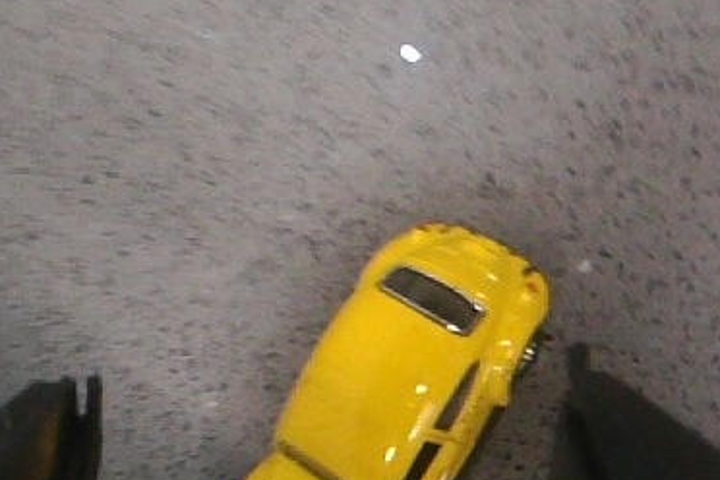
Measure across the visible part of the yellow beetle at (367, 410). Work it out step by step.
True size ≈ 4.5 cm
Endpoints: (300, 374), (463, 463)
Size in the image = √((463 - 300)² + (463 - 374)²) = 186 px
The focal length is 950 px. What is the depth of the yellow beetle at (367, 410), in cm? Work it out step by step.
Depth = focal length · true size / size in the image = 950 · 4.5 / 186 = 23.0 cm
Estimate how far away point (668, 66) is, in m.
0.248
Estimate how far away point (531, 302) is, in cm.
23.3
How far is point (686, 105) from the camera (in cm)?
24.5
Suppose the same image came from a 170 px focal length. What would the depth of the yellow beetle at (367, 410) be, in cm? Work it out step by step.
Depth = focal length · true size / size in the image = 170 · 4.5 / 186 = 4.1 cm
